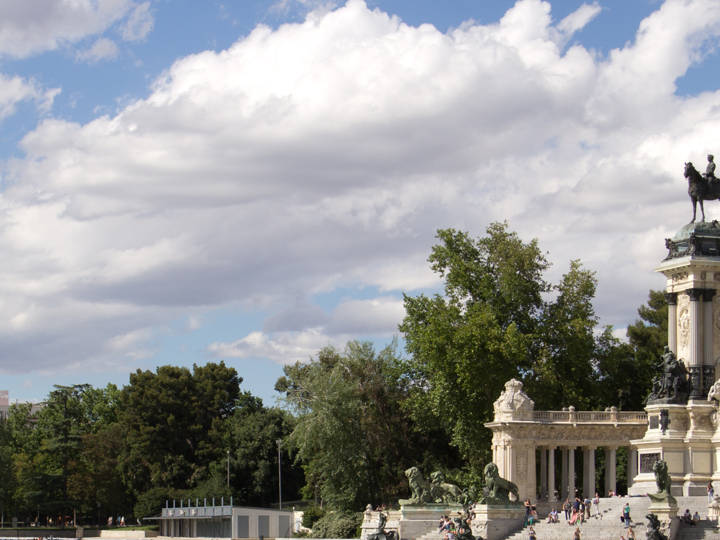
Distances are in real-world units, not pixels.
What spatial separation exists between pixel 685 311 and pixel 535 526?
13817 millimetres

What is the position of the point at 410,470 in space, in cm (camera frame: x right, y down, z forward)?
(231, 923, 7228)

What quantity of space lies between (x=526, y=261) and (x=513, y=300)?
6.95ft

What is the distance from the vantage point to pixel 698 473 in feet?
224

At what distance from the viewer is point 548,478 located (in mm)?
76944

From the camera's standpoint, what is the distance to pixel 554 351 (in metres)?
80.7

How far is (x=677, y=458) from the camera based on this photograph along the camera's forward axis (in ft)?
225

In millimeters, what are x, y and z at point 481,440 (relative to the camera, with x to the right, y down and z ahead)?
(6145, 8728, 80719)

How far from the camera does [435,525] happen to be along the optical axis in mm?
71091

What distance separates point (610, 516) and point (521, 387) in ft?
43.9

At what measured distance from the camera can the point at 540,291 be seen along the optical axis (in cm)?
8133

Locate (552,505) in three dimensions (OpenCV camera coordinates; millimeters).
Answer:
(8834, 10913, 73612)

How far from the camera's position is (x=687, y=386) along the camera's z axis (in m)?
71.2

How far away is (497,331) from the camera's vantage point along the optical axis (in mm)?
77639

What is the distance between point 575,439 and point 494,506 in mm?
10556

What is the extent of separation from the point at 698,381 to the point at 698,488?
5613mm

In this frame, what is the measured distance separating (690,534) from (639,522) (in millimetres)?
2250

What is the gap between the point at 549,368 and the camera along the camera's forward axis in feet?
261
